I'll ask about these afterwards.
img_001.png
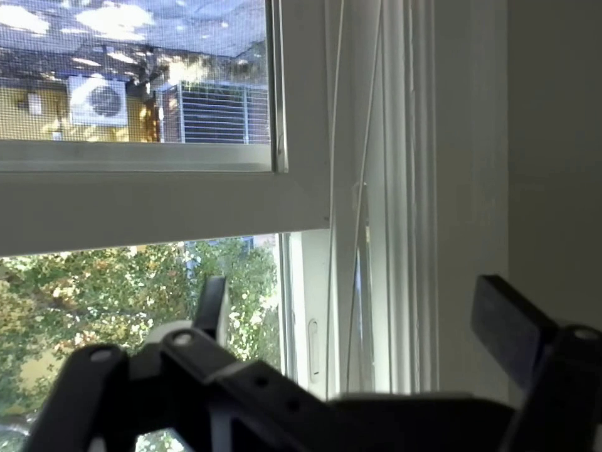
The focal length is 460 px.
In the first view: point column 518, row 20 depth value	375 mm.
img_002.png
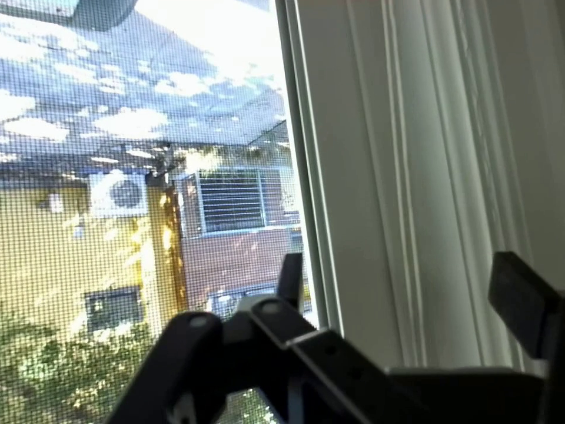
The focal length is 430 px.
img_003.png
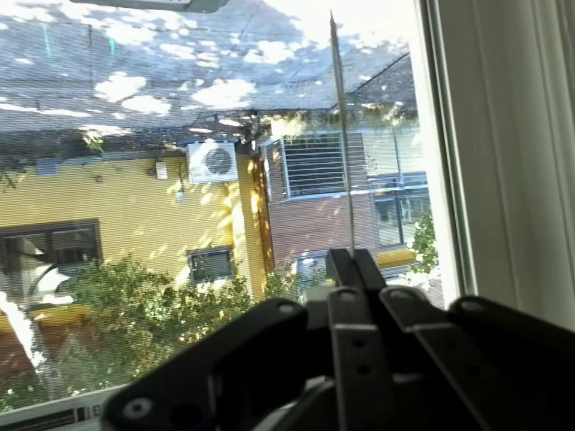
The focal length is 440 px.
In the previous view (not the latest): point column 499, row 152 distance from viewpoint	213 mm.
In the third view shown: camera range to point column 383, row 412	75 mm.
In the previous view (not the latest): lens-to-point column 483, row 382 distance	89 mm.
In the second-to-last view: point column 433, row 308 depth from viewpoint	223 mm.
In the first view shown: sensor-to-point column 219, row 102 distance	308 mm.
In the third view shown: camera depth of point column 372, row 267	153 mm.
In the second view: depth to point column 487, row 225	209 mm.
